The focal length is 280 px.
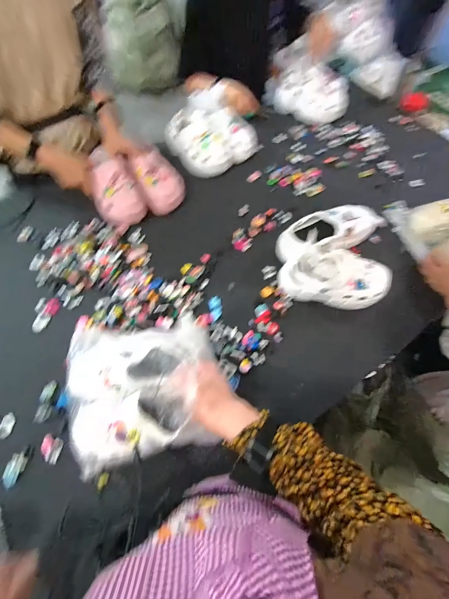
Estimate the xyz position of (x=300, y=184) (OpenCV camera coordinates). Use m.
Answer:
(0.252, -0.384, 0.918)

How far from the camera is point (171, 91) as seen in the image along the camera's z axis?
2.333 metres

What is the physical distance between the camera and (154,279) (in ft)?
2.330

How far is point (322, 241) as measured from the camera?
2.275 ft

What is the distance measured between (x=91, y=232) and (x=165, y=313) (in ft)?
1.061

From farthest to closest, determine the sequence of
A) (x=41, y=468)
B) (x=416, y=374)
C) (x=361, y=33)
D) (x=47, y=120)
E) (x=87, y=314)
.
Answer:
(x=361, y=33)
(x=416, y=374)
(x=47, y=120)
(x=87, y=314)
(x=41, y=468)

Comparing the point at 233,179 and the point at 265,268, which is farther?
the point at 233,179

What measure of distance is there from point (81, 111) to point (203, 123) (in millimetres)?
358

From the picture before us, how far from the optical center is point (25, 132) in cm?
72.4

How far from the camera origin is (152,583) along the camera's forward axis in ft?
0.751

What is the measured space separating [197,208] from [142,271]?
0.284m

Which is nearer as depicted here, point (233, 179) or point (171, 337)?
point (171, 337)

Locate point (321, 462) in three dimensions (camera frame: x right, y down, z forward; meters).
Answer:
(0.122, 0.206, 0.347)

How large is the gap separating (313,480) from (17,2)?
103.7 centimetres

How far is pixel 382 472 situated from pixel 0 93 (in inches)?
52.59

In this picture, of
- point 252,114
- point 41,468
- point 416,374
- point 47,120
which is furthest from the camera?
point 252,114

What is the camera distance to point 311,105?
40.95 inches

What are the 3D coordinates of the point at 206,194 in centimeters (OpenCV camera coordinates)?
(-5.9, -33.8, 88.3)

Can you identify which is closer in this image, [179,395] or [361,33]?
[179,395]

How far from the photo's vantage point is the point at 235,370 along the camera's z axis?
2.005 feet

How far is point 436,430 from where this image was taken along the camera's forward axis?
754mm

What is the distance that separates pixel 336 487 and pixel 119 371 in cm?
38.8

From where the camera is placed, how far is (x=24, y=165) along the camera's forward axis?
77.3 centimetres
